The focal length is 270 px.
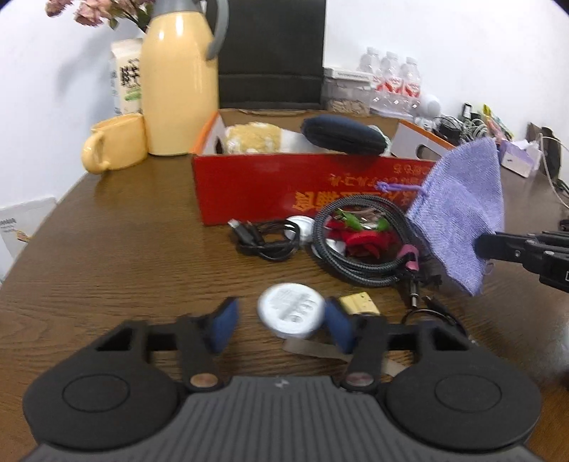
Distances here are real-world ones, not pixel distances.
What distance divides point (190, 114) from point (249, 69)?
19.8cm

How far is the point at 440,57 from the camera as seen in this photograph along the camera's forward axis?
57.4 centimetres

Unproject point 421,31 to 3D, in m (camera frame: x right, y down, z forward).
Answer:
(0.405, -0.605, 0.522)

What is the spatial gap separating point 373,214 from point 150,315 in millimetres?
188

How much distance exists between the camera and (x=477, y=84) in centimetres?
62.8

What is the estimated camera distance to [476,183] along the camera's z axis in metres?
0.183

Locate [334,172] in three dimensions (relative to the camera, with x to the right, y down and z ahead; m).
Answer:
(0.045, -0.057, 0.224)

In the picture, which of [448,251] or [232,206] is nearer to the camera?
[448,251]

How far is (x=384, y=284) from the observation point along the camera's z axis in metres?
0.187

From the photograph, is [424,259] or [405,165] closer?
[424,259]

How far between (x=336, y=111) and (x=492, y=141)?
16.53 inches

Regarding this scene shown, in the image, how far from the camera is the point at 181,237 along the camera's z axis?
0.761ft

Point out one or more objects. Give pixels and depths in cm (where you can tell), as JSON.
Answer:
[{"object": "yellow thermos", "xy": [177, 82], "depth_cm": 33.8}, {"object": "wooden table", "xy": [124, 248], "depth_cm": 21.6}, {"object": "small yellow block", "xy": [359, 302], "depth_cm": 16.4}, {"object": "braided cable coil", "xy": [355, 269]}, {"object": "round white tin", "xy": [290, 314], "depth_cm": 15.9}, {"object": "box", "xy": [267, 188], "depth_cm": 22.7}]

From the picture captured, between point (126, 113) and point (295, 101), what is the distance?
0.355m

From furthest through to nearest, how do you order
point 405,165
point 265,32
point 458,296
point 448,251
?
point 265,32, point 405,165, point 458,296, point 448,251

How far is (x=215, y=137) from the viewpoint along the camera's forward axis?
12.15 inches

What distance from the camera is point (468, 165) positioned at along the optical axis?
18.0cm

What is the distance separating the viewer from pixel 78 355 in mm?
56
